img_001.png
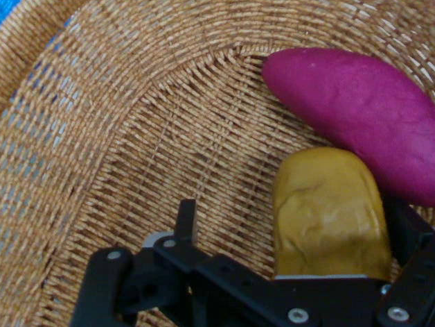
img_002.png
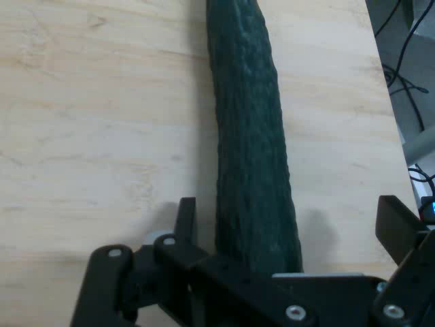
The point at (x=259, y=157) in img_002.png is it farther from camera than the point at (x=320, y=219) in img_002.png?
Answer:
no
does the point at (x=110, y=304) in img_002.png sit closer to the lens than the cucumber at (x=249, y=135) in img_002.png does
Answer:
yes
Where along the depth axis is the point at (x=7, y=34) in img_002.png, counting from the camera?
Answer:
8.1in
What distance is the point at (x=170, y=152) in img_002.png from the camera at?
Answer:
8.1in
